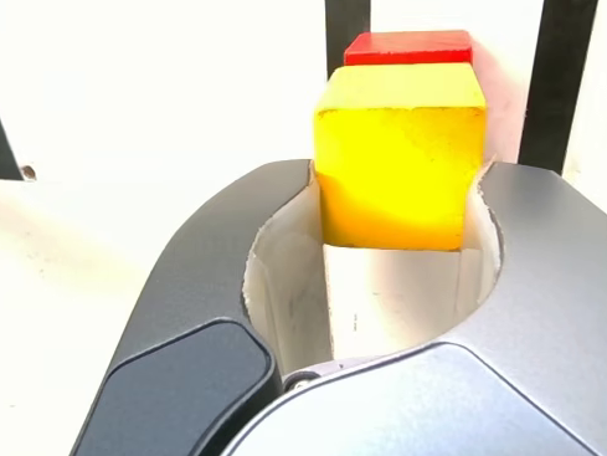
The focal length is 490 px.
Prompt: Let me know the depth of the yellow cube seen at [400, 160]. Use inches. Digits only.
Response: 4.2

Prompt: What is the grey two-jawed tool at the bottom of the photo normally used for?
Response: Grasping and moving objects

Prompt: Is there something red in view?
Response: Yes, a red block

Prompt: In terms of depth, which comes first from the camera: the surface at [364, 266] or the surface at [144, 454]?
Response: surface at [144, 454]

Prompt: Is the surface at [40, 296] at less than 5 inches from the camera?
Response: no

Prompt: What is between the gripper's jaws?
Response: A yellow block

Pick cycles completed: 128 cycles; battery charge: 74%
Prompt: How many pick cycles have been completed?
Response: 128 pick cycles have been completed.

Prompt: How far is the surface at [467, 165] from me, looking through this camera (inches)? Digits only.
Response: 4.1

